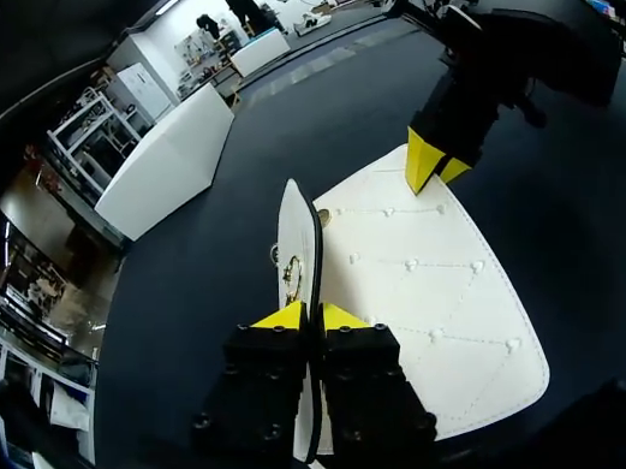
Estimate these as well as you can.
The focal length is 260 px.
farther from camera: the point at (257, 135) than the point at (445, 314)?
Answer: Yes.
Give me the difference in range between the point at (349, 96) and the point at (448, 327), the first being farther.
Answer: 0.334 m more distance.
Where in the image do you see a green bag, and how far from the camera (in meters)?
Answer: I can't tell, because I don't see any green bag.
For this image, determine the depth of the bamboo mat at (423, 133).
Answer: I don't see a bamboo mat.
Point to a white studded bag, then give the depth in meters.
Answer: (431, 301), 0.120 m
